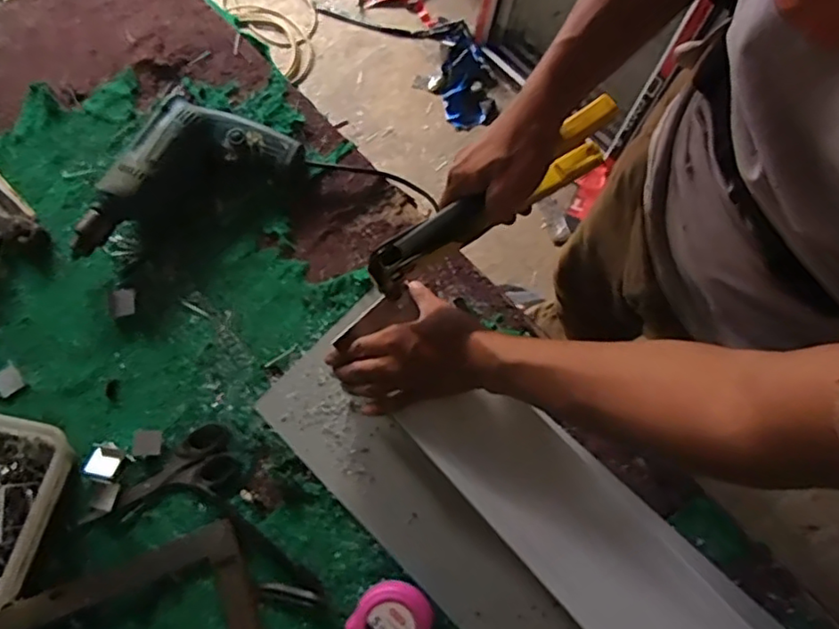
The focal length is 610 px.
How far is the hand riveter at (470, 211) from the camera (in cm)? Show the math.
Edges: (372, 280), (617, 111)
True span ~ 26.1 cm
Apparent span = sqrt((617 - 372)**2 + (280 - 111)**2) = 298 px
Distance from the camera = focal length * true span / apparent span = 610 * 26.1 / 298 = 53.4 cm
